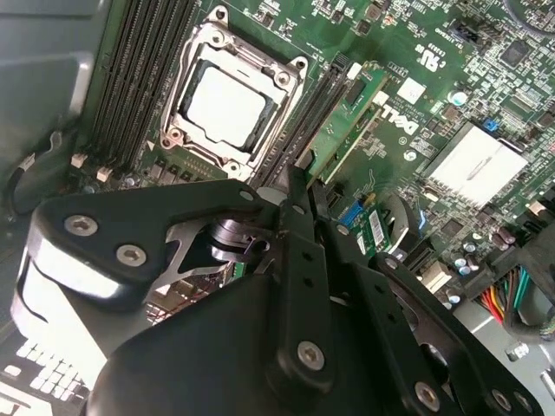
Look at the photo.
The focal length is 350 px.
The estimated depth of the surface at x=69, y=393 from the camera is 19.7 cm.
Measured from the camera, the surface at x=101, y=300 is 7.1 cm away.
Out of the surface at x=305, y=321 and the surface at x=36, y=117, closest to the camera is the surface at x=305, y=321.
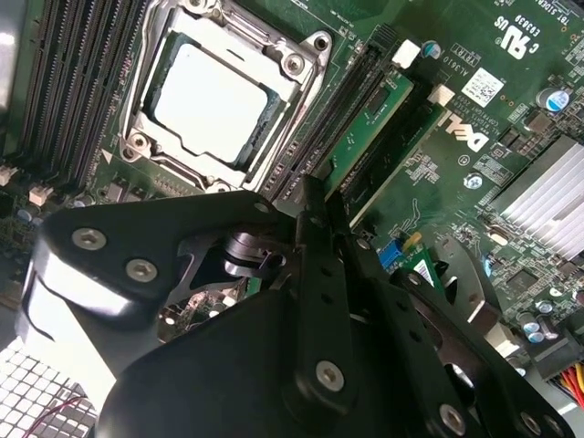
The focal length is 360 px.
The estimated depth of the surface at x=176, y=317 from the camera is 22.9 cm.
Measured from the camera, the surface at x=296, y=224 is 12.8 cm away.
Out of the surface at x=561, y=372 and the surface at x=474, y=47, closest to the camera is the surface at x=474, y=47.
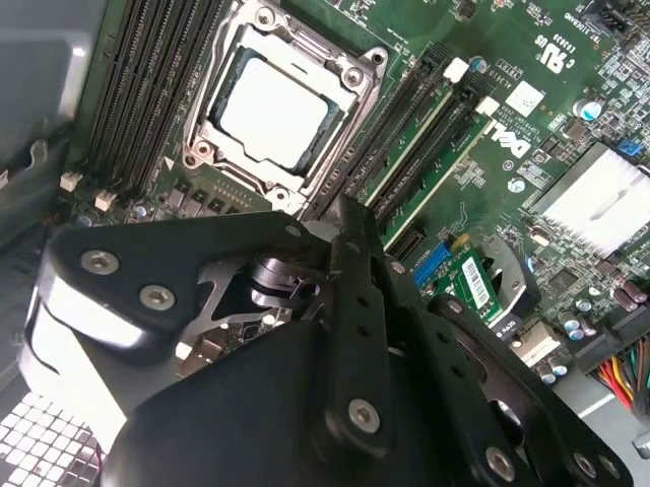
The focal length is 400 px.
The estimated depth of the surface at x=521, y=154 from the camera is 19.5 cm.
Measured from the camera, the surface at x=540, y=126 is 18.8 cm away.
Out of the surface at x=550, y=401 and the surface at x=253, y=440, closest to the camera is the surface at x=253, y=440.
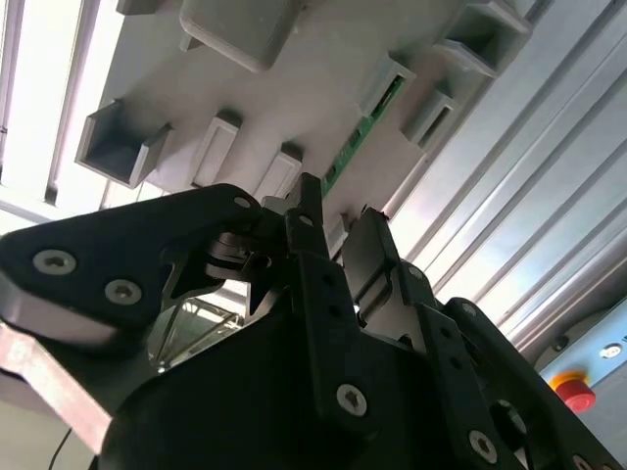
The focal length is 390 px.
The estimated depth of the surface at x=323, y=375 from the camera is 6.7 cm.
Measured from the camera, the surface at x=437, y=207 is 30.1 cm away.
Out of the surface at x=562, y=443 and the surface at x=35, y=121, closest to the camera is the surface at x=562, y=443.
